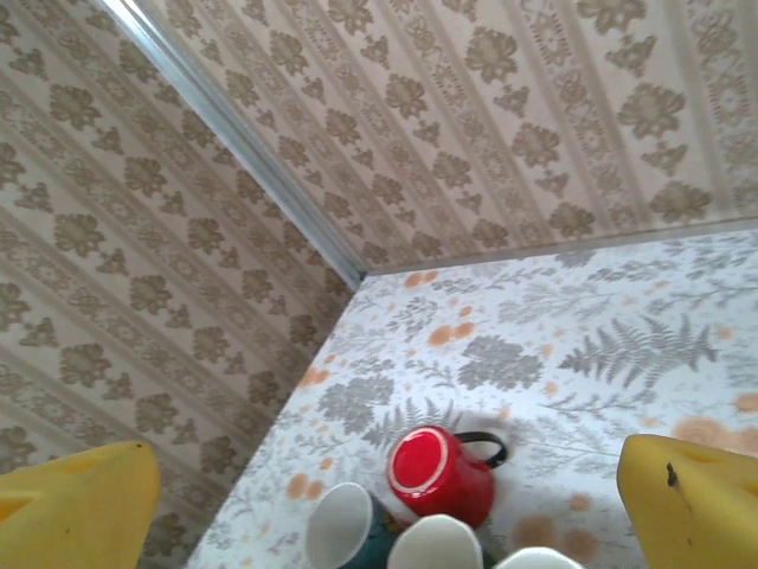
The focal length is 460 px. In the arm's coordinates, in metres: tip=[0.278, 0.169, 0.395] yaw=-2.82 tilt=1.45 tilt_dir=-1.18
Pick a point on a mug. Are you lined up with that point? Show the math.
Mug: pixel (435, 477)
Spot straight below the gripper: below the picture
Offset right in the picture ≈ -0.134 m
Offset up in the picture ≈ 0.209 m
Picture right, in the arm's axes = (cos(yaw), sin(yaw)) = (cos(-2.82), sin(-2.82)) = (-0.949, -0.316)
Picture up, in the arm's axes = (-sin(yaw), cos(yaw)) = (0.316, -0.949)
Move = offset right * picture right + offset up * picture up = -0.134 * (-0.949, -0.316) + 0.209 * (0.316, -0.949) = (0.193, -0.156) m
Target = tip + move = (0.278, 0.169) + (0.193, -0.156) = (0.471, 0.013) m
Distance to move = sqrt(0.193^2 + (-0.156)^2) = 0.248 m
Lined up (within 0.02 m)? 0.248 >= 0.02, so no
